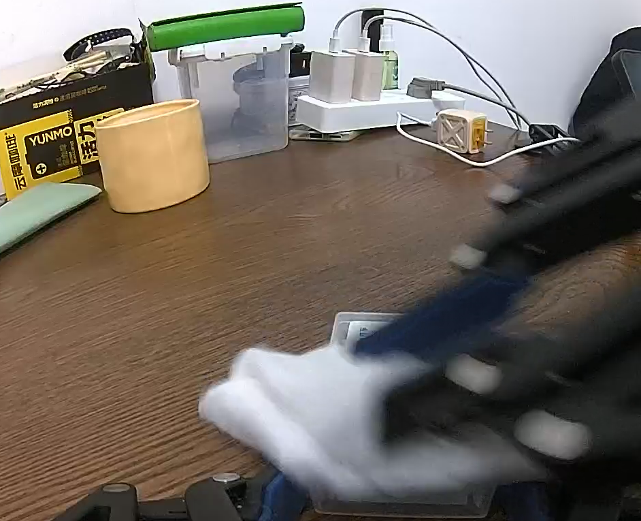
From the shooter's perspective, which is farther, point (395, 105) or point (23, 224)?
point (395, 105)

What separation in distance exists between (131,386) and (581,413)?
186 millimetres

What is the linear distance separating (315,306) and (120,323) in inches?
4.14

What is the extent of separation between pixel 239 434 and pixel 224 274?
16.1 cm

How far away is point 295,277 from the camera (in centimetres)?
28.1

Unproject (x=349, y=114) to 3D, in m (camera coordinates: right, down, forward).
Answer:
(0.027, -0.156, 0.531)

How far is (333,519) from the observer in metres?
0.143

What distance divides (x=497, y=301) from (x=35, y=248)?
365 millimetres

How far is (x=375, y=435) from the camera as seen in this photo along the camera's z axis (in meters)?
0.115

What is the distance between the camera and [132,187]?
1.279 feet

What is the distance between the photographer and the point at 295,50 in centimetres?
59.2

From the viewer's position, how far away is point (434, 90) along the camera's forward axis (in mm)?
591

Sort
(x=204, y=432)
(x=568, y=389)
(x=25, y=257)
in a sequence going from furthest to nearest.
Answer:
(x=25, y=257), (x=204, y=432), (x=568, y=389)

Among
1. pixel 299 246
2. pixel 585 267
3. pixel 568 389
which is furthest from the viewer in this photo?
pixel 299 246

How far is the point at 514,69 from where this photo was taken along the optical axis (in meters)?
0.811

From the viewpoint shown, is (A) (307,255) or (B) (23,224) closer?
(A) (307,255)

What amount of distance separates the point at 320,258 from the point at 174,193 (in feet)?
0.548

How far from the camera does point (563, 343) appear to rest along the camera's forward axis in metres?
0.087

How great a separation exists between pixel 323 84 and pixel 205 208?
0.228 meters

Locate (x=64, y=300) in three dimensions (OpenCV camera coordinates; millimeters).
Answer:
(-157, 19, 282)

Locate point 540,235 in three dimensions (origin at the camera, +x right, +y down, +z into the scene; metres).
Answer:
(0.058, -0.008, 0.126)

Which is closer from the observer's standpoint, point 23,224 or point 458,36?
point 23,224

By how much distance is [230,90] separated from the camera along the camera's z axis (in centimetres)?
47.4
